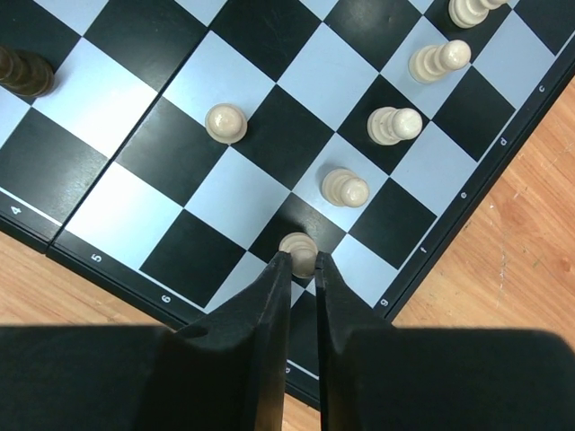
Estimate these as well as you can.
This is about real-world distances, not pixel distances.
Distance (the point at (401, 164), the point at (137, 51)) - 116 millimetres
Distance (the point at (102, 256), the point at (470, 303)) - 184 millimetres
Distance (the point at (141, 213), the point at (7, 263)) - 64 millimetres
